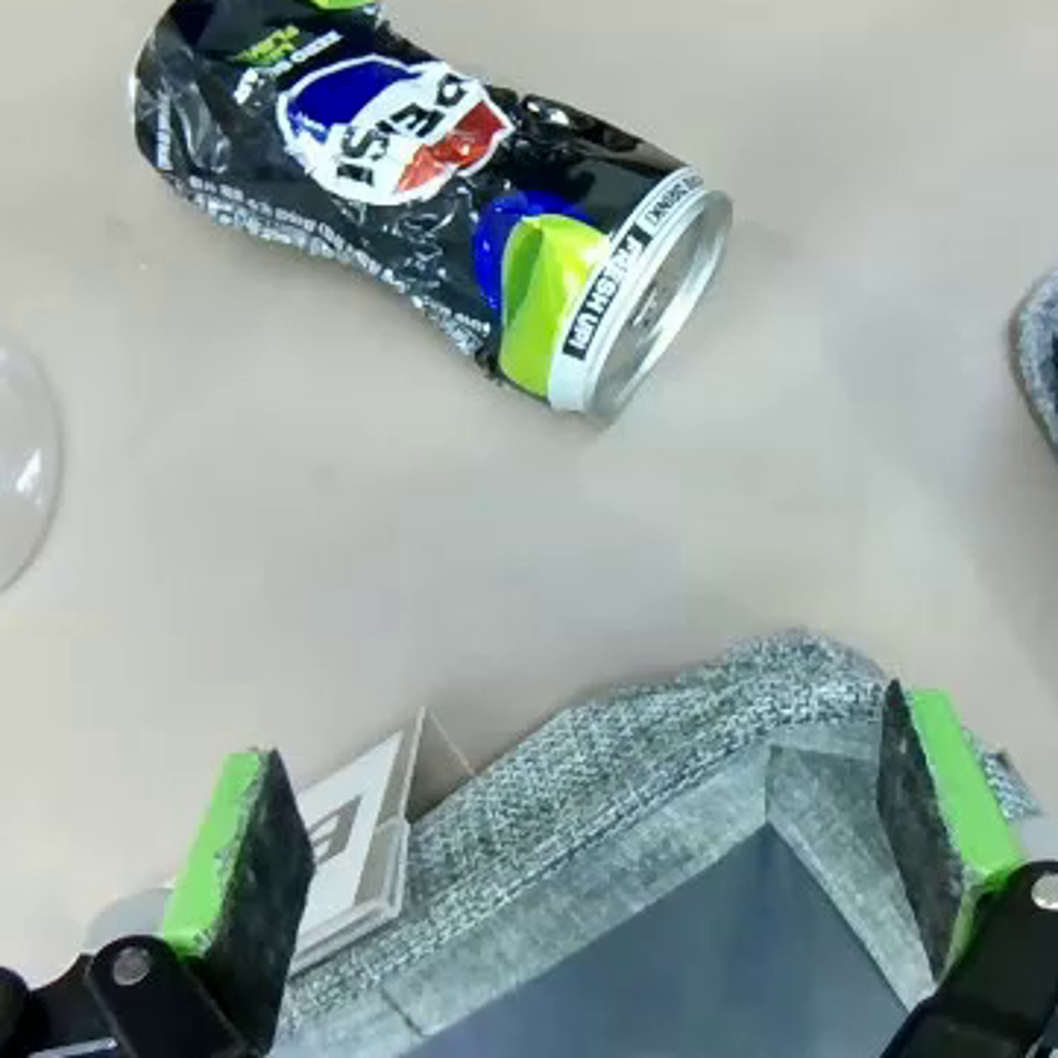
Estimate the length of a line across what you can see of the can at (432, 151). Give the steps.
True size ≈ 4.7 cm
Endpoints: (367, 274), (472, 78)
Size in pixels = √((472 − 367)² + (274 − 78)²) = 222 px
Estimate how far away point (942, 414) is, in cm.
23.2
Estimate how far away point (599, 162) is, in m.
0.198
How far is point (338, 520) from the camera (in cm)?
25.1
